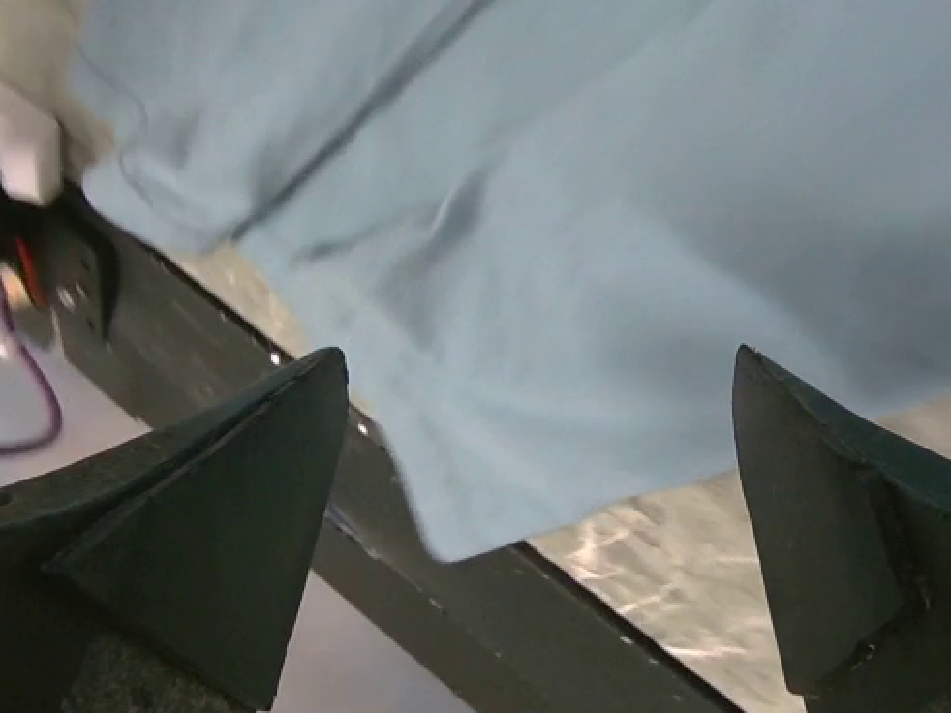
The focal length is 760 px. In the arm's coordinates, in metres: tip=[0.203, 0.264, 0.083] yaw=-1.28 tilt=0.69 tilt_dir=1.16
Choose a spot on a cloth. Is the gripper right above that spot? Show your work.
Cloth: pixel (568, 105)
Going straight down, the gripper lands at: (684, 246)
Error right in the image ≈ -0.034 m
Error up in the image ≈ 0.033 m
Image right, in the arm's axes = (cos(yaw), sin(yaw)) = (cos(-1.28), sin(-1.28)) = (0.287, -0.958)
Image up, in the arm's axes = (-sin(yaw), cos(yaw)) = (0.958, 0.287)
Move = error right × image right + error up × image up = -0.034 × (0.287, -0.958) + 0.033 × (0.958, 0.287) = (0.022, 0.042) m
New position = tip + move = (0.203, 0.264) + (0.022, 0.042) = (0.225, 0.306) m
Distance to move = √(0.022² + 0.042²) = 0.047 m
Lined up (within 0.02 m)? 0.047 ≥ 0.02, so no
